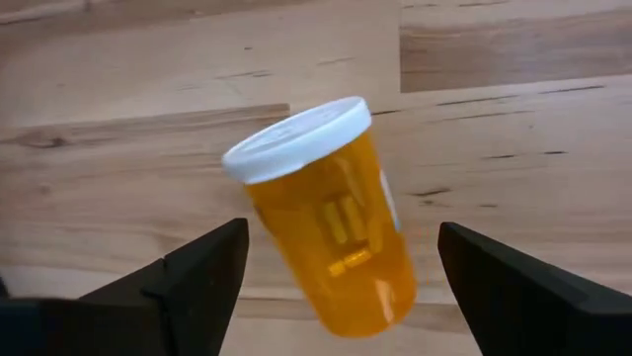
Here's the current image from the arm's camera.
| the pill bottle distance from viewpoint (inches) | 3.2 |
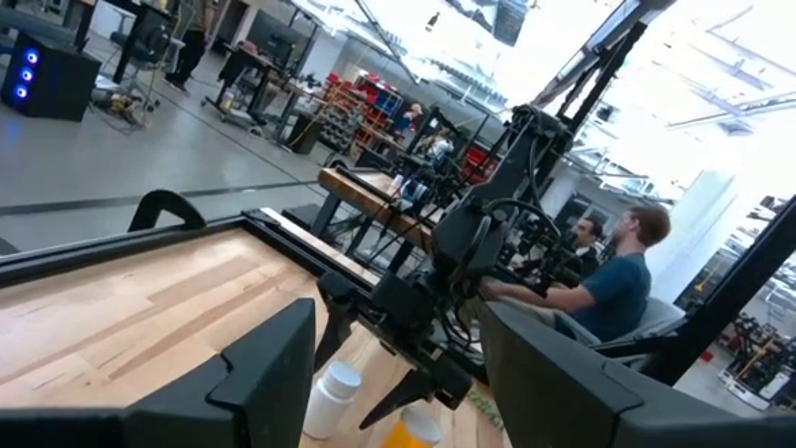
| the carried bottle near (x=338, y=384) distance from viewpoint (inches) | 16.7 |
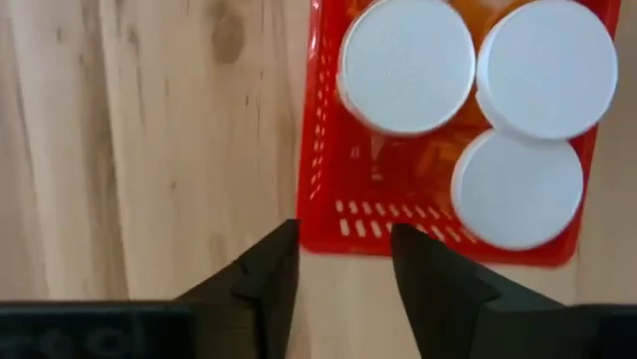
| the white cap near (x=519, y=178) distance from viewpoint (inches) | 4.4 |
